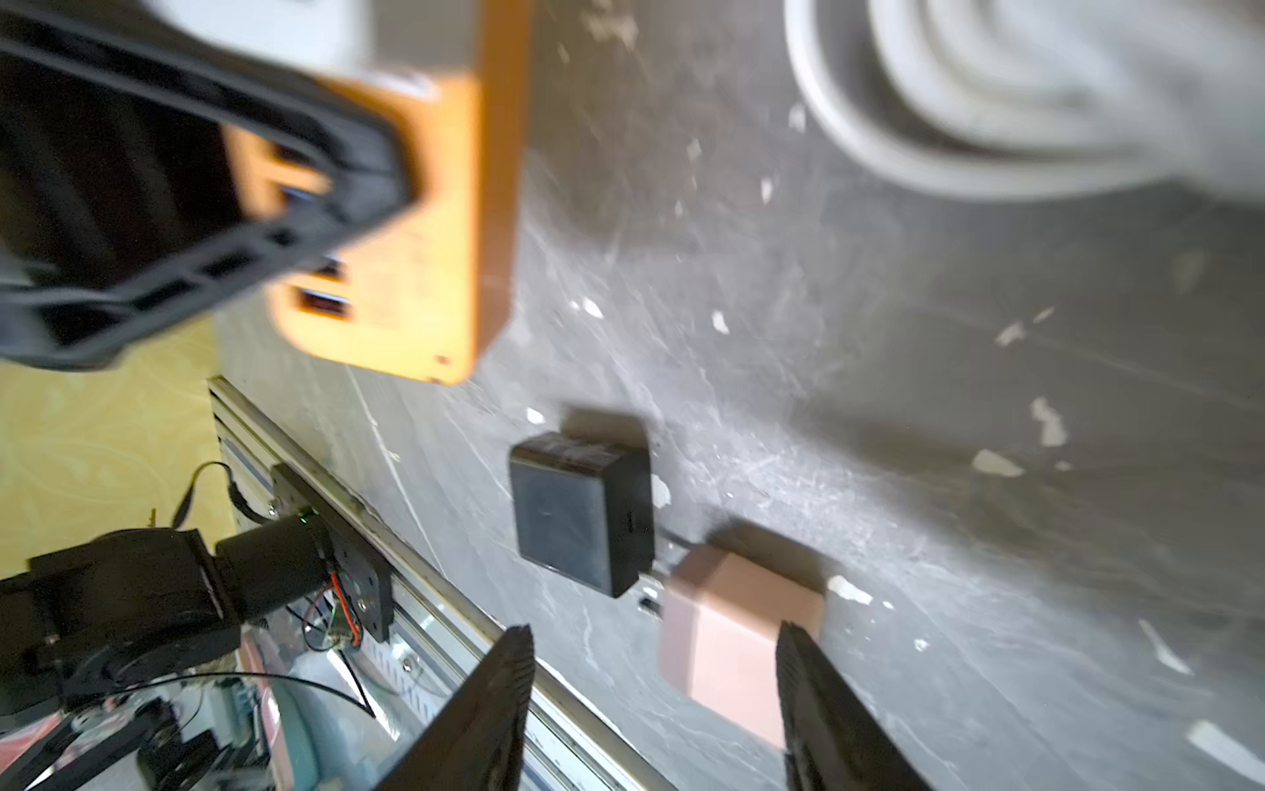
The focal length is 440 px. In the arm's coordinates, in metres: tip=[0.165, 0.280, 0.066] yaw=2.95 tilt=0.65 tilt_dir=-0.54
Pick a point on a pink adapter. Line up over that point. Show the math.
Pink adapter: at (732, 637)
Spot straight below the gripper: (760, 520)
Error right in the image ≈ 0.004 m
Error up in the image ≈ -0.021 m
Image right, in the arm's axes = (cos(yaw), sin(yaw)) = (cos(2.95), sin(2.95)) = (-0.982, 0.190)
Image up, in the arm's axes = (-sin(yaw), cos(yaw)) = (-0.190, -0.982)
Move = error right × image right + error up × image up = 0.004 × (-0.982, 0.190) + (-0.021) × (-0.190, -0.982) = (0.000, 0.021) m
New position = tip + move = (0.165, 0.280) + (0.000, 0.021) = (0.165, 0.301) m
Distance to move = √(0.000² + 0.021²) = 0.021 m
Lined up before the move (within 0.02 m)? 0.021 ≥ 0.02, so no
